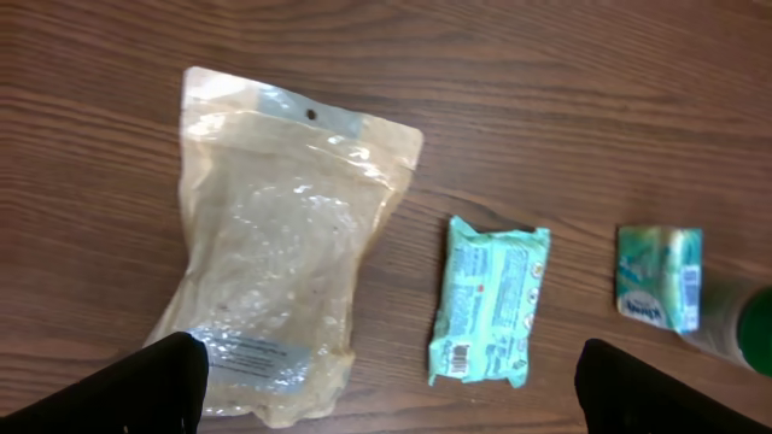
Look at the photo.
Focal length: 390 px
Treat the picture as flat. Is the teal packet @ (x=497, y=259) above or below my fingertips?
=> above
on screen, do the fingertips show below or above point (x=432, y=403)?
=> above
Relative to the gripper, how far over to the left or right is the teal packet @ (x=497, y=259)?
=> 8.0 centimetres to the right
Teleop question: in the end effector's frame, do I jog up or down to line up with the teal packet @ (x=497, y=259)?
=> down
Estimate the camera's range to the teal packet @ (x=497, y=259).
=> roughly 28.2 centimetres
